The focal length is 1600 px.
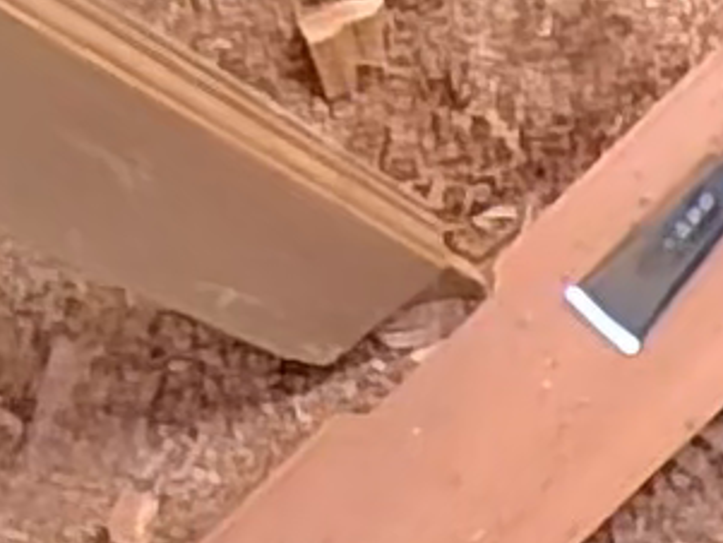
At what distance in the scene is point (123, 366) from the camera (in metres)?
0.67

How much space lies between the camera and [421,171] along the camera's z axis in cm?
69.5

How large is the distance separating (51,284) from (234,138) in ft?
0.43

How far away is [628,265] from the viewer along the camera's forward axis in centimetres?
62.5

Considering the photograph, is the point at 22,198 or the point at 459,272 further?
the point at 459,272

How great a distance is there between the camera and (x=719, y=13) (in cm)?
66.5

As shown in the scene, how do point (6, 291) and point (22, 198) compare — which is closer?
point (22, 198)

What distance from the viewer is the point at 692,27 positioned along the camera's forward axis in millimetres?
662

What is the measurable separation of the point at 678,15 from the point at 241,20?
18.2 centimetres

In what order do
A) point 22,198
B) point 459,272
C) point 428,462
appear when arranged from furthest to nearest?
point 459,272 > point 428,462 > point 22,198

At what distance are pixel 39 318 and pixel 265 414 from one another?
10.3 centimetres

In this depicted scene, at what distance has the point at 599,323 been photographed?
0.63m

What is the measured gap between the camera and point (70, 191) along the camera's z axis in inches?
21.41

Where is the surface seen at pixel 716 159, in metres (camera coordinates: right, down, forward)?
(0.139, -0.044, 0.620)

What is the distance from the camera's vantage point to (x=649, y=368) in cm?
62.5

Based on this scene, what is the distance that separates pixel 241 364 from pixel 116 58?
0.632ft

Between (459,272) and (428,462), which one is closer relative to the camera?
(428,462)

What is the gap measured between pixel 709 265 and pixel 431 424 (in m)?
0.13

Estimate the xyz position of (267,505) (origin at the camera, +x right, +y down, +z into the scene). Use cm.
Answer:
(-3.7, 9.2, 63.1)

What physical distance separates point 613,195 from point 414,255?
0.279ft

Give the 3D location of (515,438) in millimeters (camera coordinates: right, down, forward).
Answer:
(60, 65, 620)

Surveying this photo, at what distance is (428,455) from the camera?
0.62 meters

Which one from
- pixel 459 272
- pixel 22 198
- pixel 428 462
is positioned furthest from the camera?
pixel 459 272
